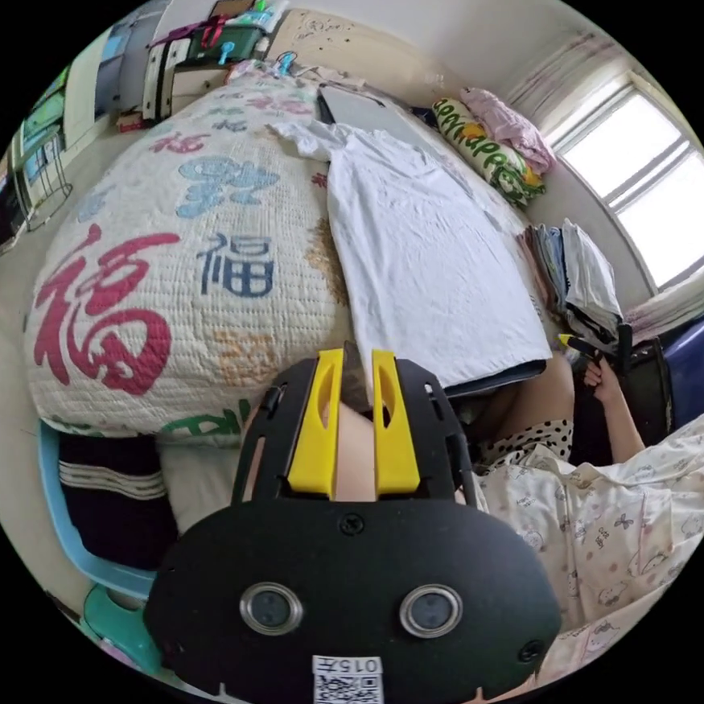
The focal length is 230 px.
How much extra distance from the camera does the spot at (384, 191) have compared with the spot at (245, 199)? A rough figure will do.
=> I'd say 14 cm.
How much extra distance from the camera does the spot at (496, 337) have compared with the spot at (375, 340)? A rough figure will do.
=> I'd say 13 cm.
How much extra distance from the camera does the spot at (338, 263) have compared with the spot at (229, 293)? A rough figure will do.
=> I'd say 10 cm.
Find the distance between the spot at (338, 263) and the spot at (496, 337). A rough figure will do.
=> Looks like 40 cm.
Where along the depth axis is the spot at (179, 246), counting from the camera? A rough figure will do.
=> 27 cm.
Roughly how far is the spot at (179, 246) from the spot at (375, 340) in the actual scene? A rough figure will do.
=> Approximately 34 cm.
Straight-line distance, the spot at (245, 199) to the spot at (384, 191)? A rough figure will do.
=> It's about 35 cm.
